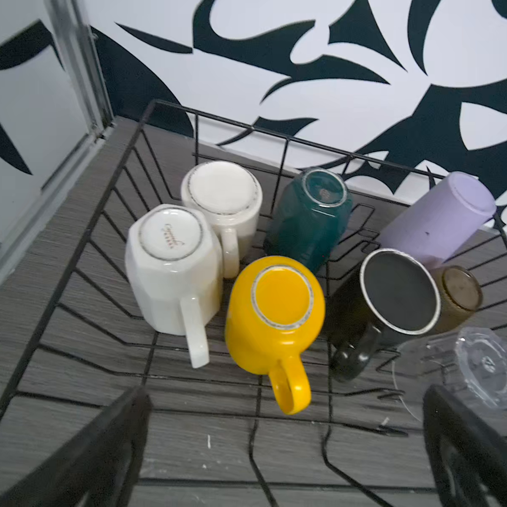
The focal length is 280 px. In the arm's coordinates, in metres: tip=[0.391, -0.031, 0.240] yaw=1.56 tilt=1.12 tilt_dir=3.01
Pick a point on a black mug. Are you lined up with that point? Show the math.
Black mug: pixel (389, 299)
Spot straight below the gripper: (224, 444)
Gap right in the image ≈ 0.119 m
Gap up in the image ≈ 0.092 m
Image right, in the arm's axes = (cos(yaw), sin(yaw)) = (cos(1.56), sin(1.56)) = (0.011, 1.000)
Image up, in the arm's axes = (-sin(yaw), cos(yaw)) = (-1.000, 0.011)
Move = gap right × image right + gap up × image up = 0.119 × (0.011, 1.000) + 0.092 × (-1.000, 0.011) = (-0.091, 0.120) m
New position = tip + move = (0.391, -0.031) + (-0.091, 0.120) = (0.300, 0.089) m
Length of the move = √((-0.091)² + 0.120²) = 0.151 m
Lined up (within 0.02 m)? 0.151 ≥ 0.02, so no
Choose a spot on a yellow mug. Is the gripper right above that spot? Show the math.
Yellow mug: pixel (271, 316)
Spot straight below the gripper: (224, 444)
Gap right in the image ≈ 0.016 m
Gap up in the image ≈ 0.069 m
Image right, in the arm's axes = (cos(yaw), sin(yaw)) = (cos(1.56), sin(1.56)) = (0.011, 1.000)
Image up, in the arm's axes = (-sin(yaw), cos(yaw)) = (-1.000, 0.011)
Move = gap right × image right + gap up × image up = 0.016 × (0.011, 1.000) + 0.069 × (-1.000, 0.011) = (-0.069, 0.017) m
New position = tip + move = (0.391, -0.031) + (-0.069, 0.017) = (0.322, -0.014) m
Length of the move = √((-0.069)² + 0.017²) = 0.071 m
Lined up (within 0.02 m)? 0.071 ≥ 0.02, so no
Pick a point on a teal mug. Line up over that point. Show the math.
Teal mug: pixel (310, 219)
Spot straight below the gripper: (224, 444)
Gap right in the image ≈ 0.052 m
Gap up in the image ≈ 0.162 m
Image right, in the arm's axes = (cos(yaw), sin(yaw)) = (cos(1.56), sin(1.56)) = (0.011, 1.000)
Image up, in the arm's axes = (-sin(yaw), cos(yaw)) = (-1.000, 0.011)
Move = gap right × image right + gap up × image up = 0.052 × (0.011, 1.000) + 0.162 × (-1.000, 0.011) = (-0.161, 0.054) m
New position = tip + move = (0.391, -0.031) + (-0.161, 0.054) = (0.230, 0.023) m
Length of the move = √((-0.161)² + 0.054²) = 0.170 m
Already lined up (within 0.02 m)? 0.170 ≥ 0.02, so no
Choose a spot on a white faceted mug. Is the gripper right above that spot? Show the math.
White faceted mug: pixel (169, 272)
Spot straight below the gripper: (224, 444)
Gap right in the image ≈ -0.059 m
Gap up in the image ≈ 0.084 m
Image right, in the arm's axes = (cos(yaw), sin(yaw)) = (cos(1.56), sin(1.56)) = (0.011, 1.000)
Image up, in the arm's axes = (-sin(yaw), cos(yaw)) = (-1.000, 0.011)
Move = gap right × image right + gap up × image up = -0.059 × (0.011, 1.000) + 0.084 × (-1.000, 0.011) = (-0.085, -0.058) m
New position = tip + move = (0.391, -0.031) + (-0.085, -0.058) = (0.306, -0.089) m
Length of the move = √((-0.085)² + (-0.058)²) = 0.103 m
Lined up (within 0.02 m)? 0.103 ≥ 0.02, so no
